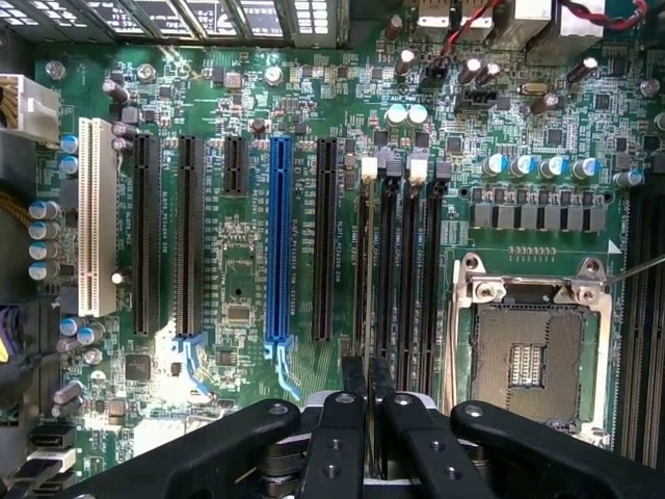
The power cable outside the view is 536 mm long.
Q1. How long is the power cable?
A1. 536 mm.

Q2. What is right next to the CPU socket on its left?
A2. A group of long, dark memory slots is to the left of the CPU socket.

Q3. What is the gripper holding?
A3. It seems to be holding a thin, upright stick seen edge-on, over the memory slots.

Q4. The spot near 368,269 — depth? Tell me briefly.
A4. Approximately 18.4 centimetres.

Q5. What distance separates the pale clip near 369,166 from the camera? Tell me briefly.
A5. Roughly 16.9 centimetres.

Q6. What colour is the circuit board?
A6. Green.

